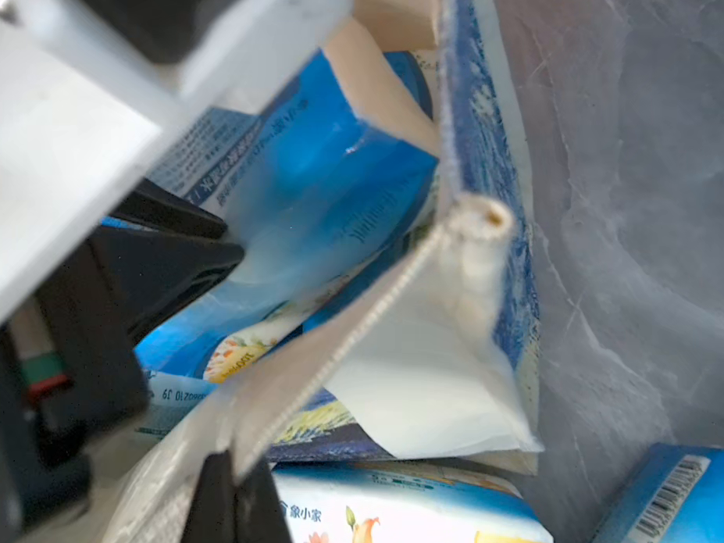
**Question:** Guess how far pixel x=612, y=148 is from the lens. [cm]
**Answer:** Approximately 40.8 cm

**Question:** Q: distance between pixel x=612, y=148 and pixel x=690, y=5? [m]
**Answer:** Approximately 0.122 m

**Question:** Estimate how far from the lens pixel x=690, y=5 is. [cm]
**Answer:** Approximately 42.7 cm

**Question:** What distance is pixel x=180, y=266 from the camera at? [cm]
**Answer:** Approximately 16.0 cm

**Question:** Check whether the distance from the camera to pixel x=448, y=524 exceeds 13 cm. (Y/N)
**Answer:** Y

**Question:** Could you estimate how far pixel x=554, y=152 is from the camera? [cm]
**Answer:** Approximately 40.9 cm

